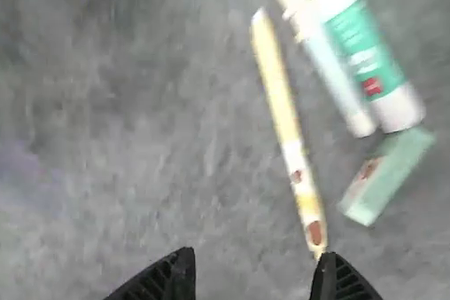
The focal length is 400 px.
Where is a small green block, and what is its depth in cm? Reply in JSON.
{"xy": [382, 174], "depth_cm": 22.4}
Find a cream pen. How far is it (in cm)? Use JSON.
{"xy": [284, 135], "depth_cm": 22.6}
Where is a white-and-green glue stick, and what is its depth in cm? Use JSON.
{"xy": [360, 59], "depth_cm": 20.7}
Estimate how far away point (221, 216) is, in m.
0.24
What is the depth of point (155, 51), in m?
0.21
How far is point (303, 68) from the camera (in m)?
0.22
